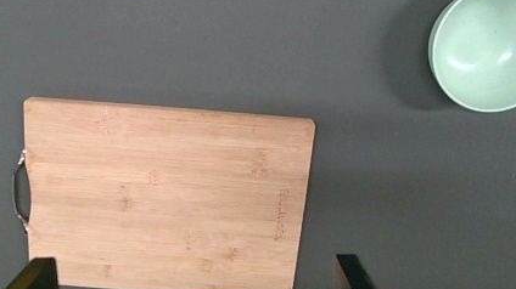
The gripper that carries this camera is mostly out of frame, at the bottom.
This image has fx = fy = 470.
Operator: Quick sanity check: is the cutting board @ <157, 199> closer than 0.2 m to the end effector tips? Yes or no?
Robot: no
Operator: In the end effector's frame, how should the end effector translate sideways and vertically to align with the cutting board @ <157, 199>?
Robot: left: 0.073 m, then down: 0.080 m
